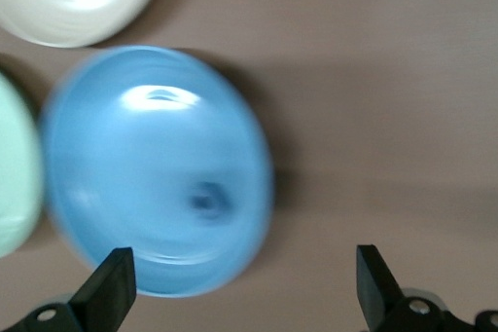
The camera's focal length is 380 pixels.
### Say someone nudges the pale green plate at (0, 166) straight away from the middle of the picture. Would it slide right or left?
left

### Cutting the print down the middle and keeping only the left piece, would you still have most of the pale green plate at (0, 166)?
yes

